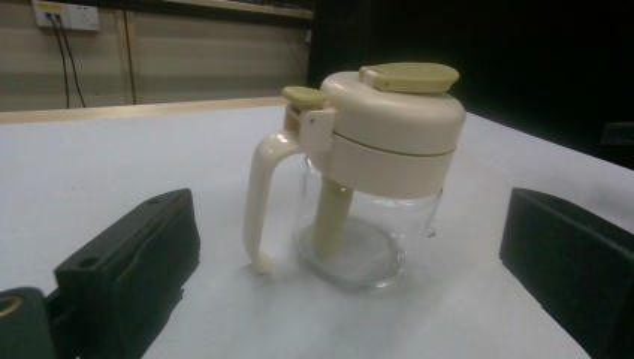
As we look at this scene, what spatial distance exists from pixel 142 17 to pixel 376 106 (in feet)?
4.690

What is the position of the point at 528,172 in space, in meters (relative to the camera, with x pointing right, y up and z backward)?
(0.277, 0.009, -0.423)

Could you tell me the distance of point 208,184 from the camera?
27.4cm

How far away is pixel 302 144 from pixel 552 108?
2.884ft

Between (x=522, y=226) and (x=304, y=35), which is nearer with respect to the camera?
(x=522, y=226)

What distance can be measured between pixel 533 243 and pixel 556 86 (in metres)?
0.910

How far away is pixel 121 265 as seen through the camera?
0.060m

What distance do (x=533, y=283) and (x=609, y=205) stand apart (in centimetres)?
41.7

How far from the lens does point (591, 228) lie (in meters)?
0.066

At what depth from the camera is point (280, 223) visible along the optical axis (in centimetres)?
24.6

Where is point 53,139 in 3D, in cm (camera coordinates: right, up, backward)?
(-24.0, 3.6, -29.2)

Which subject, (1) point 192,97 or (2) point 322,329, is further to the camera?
(1) point 192,97

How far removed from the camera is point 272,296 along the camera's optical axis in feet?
0.612

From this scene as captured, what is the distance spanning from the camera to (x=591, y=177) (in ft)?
1.470

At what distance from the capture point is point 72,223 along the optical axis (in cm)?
20.9

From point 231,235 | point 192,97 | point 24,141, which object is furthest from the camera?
point 192,97

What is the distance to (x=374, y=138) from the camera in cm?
15.0

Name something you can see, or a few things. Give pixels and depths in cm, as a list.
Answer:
- cream lid (396, 124): 14.7 cm
- cream handle (263, 196): 16.6 cm
- pale green cap (410, 75): 16.0 cm
- pale green stem (329, 217): 18.2 cm
